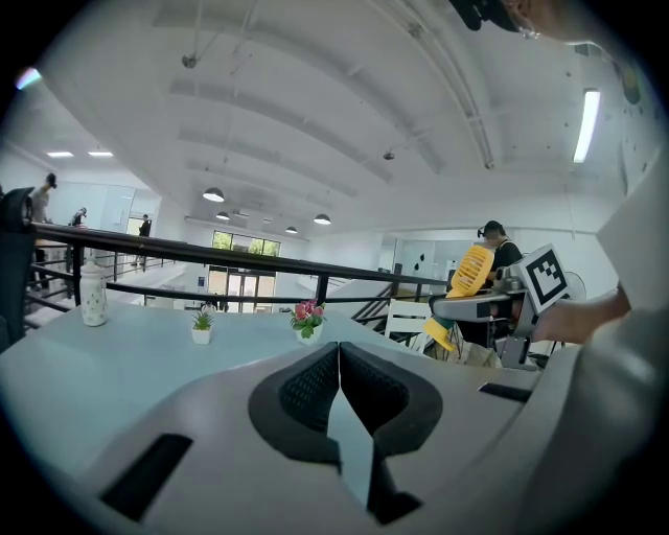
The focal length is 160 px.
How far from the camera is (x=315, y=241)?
693.3 centimetres

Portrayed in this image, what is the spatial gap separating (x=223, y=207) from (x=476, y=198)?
8.063 m

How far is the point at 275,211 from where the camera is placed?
612.8 centimetres

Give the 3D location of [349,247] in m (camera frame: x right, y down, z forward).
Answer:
(0.515, -0.674, 5.523)

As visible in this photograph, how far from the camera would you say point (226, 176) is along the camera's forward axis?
12.642ft

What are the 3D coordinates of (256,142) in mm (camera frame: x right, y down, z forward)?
(-1874, -2964, 2993)

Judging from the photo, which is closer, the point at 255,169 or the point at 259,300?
the point at 259,300

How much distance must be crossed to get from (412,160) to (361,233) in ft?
9.058

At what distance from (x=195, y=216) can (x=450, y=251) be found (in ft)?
29.917

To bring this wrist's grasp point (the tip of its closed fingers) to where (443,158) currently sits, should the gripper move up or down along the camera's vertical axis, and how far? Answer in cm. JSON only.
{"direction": "up", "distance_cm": 233.9}

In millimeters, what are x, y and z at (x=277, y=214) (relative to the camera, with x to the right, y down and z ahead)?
(-2384, -2143, 6194)

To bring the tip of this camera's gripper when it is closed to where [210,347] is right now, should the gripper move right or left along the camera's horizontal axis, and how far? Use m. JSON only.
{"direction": "left", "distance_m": 0.347}

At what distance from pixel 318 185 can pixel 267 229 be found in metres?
2.883

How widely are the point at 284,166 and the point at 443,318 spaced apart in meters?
4.728

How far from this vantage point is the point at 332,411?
241 mm

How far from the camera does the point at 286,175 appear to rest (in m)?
4.215

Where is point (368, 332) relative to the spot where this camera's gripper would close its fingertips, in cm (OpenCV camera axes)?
(14.1, 24.5, 55.8)

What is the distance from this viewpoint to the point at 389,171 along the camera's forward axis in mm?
3745

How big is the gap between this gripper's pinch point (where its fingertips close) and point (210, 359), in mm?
401

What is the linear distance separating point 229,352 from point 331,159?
435.0 centimetres

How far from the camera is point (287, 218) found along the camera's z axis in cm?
651.8

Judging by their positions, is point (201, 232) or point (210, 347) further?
point (201, 232)

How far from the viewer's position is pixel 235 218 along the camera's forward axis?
5.668 m

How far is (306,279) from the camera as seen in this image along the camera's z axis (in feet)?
23.326

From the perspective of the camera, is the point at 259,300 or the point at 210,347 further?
the point at 259,300

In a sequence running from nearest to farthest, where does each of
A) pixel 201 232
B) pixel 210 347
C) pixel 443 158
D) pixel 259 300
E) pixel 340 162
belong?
pixel 210 347 → pixel 259 300 → pixel 443 158 → pixel 340 162 → pixel 201 232

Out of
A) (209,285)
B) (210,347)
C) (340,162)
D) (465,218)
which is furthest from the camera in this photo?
(209,285)
